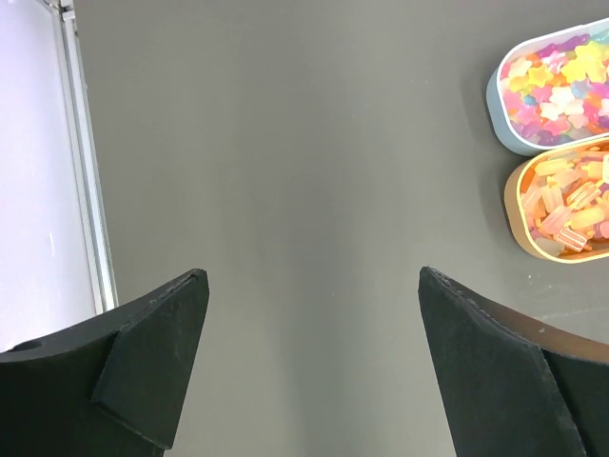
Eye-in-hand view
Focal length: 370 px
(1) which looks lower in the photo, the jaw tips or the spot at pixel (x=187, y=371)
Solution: The spot at pixel (x=187, y=371).
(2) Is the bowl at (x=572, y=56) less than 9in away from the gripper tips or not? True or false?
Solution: False.
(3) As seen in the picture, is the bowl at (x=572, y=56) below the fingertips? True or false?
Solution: False.
